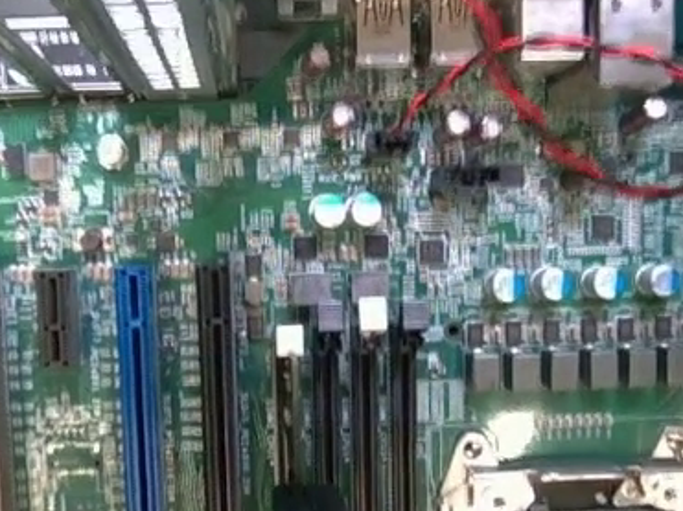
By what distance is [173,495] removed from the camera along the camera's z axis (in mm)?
190

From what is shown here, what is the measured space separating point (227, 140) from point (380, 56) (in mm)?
44

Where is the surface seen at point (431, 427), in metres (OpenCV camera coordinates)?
(0.024, 0.047, 0.199)

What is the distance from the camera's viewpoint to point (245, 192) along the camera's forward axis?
0.631 feet

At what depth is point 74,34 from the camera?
13.2 cm

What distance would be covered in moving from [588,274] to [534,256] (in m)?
0.015

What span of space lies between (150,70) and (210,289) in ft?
0.187

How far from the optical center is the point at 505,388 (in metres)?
0.201

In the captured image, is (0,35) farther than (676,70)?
No

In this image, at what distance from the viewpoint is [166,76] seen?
6.46 inches

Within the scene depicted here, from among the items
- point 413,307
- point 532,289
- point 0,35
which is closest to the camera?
point 0,35

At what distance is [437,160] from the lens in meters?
0.197

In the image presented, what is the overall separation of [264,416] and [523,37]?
11.3cm

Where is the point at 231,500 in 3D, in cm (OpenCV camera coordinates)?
(-2.9, 6.6, 18.8)

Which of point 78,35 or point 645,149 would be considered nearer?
point 78,35

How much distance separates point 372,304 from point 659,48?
86 mm

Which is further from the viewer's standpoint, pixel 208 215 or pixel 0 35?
pixel 208 215

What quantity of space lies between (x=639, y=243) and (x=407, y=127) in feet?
0.246

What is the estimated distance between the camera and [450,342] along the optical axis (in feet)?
0.656

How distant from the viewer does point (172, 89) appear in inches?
6.97

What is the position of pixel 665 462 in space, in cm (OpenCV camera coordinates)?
(8.8, 5.7, 20.6)

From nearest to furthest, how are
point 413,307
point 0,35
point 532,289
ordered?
point 0,35
point 413,307
point 532,289

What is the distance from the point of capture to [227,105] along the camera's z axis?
7.54 inches
